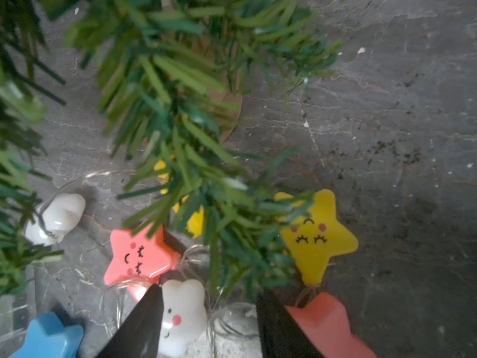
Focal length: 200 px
The horizontal offset in the image from the tool tip to the blue star is 5 in to the left.
